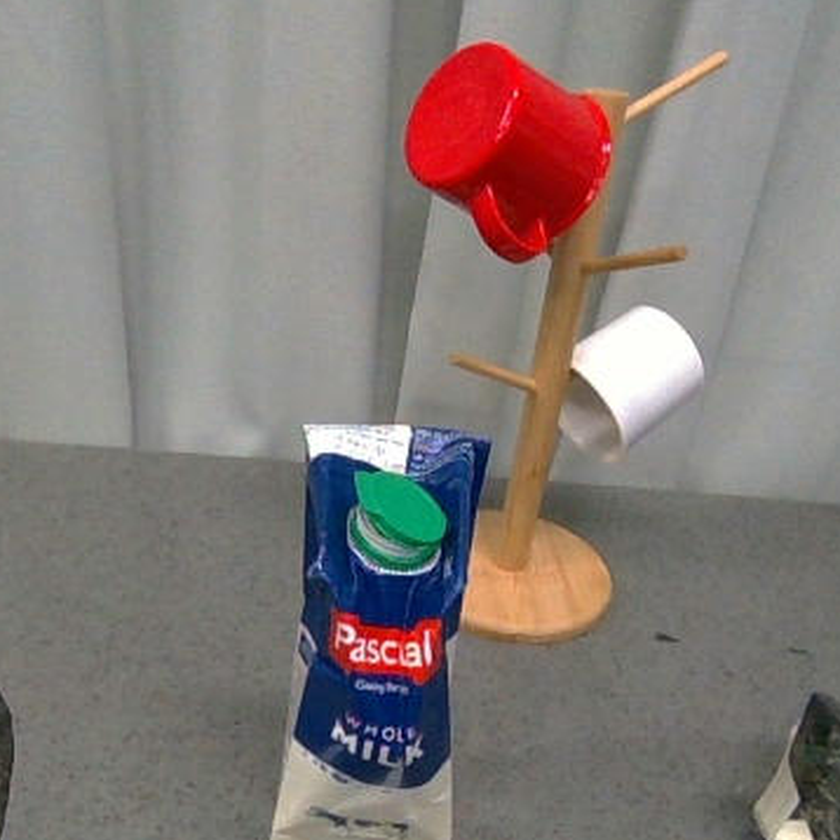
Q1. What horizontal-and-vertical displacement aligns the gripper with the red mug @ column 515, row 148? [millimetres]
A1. Right by 80 millimeters and up by 19 millimeters

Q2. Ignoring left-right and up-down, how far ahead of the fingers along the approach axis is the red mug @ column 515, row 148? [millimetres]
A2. Approximately 357 millimeters

